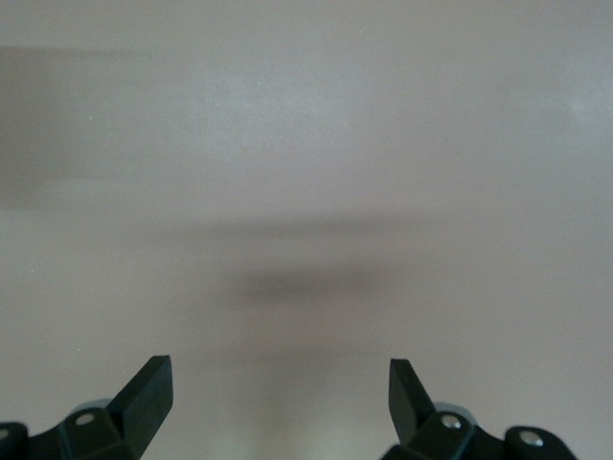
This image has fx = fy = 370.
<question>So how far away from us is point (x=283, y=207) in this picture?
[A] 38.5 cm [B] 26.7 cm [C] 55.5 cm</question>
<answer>C</answer>
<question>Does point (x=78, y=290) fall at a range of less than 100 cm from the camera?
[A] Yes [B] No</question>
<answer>A</answer>
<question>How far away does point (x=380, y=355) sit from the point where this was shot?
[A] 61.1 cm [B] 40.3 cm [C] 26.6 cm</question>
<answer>A</answer>
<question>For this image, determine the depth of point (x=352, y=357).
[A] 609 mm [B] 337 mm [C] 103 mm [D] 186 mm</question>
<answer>A</answer>
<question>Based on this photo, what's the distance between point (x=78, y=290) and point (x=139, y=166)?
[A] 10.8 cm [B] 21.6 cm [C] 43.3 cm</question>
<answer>B</answer>
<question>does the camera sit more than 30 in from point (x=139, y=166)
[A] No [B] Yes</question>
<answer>A</answer>
